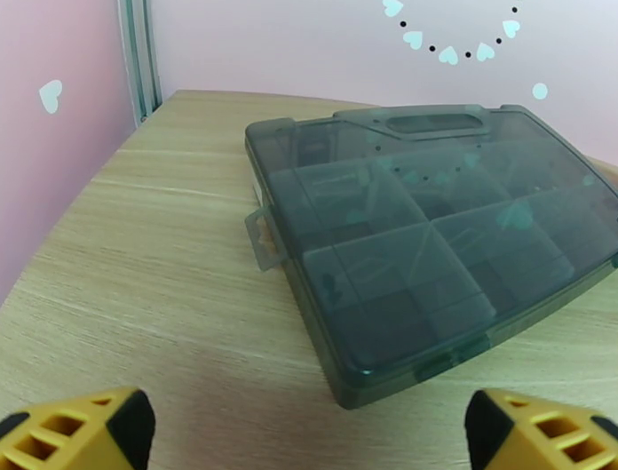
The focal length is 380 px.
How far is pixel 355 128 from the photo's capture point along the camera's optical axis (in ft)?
0.863

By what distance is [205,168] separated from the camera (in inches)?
12.63

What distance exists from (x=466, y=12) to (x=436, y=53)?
65 mm

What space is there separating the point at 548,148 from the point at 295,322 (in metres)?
0.264

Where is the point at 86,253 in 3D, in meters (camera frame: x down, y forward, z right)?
(0.014, 0.243, -0.167)

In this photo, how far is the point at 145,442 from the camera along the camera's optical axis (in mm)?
82

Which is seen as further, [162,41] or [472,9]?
[162,41]

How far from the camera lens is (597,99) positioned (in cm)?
35.0

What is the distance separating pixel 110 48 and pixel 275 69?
0.208 metres

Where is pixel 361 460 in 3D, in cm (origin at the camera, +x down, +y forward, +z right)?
(11.2, 15.9, 2.6)

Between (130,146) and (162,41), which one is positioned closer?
(130,146)

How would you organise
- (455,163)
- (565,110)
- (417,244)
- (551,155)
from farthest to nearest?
1. (565,110)
2. (551,155)
3. (455,163)
4. (417,244)

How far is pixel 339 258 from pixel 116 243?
17.5 cm

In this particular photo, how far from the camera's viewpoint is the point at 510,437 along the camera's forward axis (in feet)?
0.224

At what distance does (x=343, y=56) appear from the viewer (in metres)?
0.395

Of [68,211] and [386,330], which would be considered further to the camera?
[68,211]

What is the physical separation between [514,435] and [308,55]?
0.424m

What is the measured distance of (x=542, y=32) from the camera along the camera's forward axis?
319 mm

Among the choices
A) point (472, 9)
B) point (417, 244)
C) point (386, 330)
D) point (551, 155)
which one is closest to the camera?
point (386, 330)

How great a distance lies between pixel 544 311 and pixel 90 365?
10.73 inches

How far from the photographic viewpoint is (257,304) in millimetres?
224

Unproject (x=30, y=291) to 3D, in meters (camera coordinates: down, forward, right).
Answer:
(0.043, 0.213, -0.206)

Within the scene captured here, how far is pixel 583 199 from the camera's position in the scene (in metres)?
0.225
